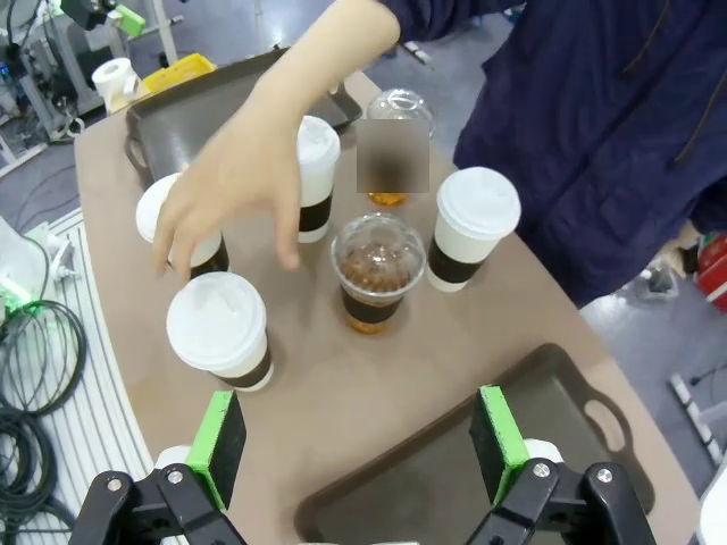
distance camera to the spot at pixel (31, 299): 61.7 cm
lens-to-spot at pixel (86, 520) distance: 6.5 cm
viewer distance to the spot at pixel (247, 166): 31.7 cm
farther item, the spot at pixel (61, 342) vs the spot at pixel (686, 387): the spot at pixel (686, 387)
